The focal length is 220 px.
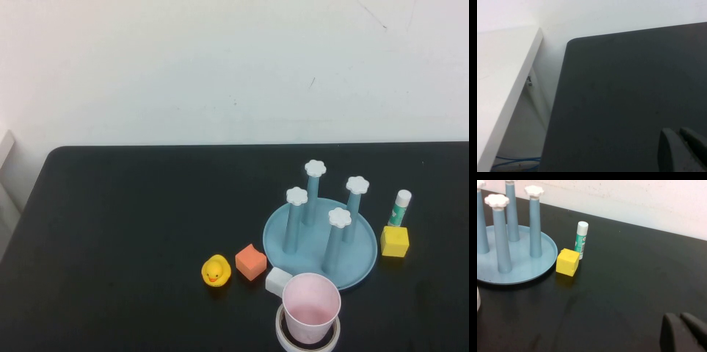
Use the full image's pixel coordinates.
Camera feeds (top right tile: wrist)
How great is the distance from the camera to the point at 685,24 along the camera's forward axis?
2.035 feet

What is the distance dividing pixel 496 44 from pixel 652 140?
502 millimetres

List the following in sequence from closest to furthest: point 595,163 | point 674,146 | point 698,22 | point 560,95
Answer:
point 674,146 < point 595,163 < point 560,95 < point 698,22

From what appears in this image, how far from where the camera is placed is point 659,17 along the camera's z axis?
615 millimetres

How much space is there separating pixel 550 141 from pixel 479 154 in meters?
0.111

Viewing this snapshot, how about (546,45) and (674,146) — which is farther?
(546,45)

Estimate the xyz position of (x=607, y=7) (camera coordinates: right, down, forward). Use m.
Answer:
(0.039, -0.218, 0.597)

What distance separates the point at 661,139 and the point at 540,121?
767 millimetres

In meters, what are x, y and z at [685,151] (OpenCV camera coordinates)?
(0.037, 0.025, 0.088)

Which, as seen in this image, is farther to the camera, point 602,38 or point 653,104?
point 602,38

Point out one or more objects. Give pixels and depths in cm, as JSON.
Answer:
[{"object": "white shelf", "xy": [501, 82], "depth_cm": 47.9}]

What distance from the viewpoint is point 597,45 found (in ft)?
1.973

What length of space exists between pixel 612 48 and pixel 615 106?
0.225 meters

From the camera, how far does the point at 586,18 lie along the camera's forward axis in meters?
0.611

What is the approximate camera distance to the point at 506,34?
2.187 feet

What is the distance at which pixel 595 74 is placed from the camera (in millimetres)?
494

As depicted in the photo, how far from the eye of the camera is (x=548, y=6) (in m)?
0.594

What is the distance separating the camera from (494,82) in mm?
481
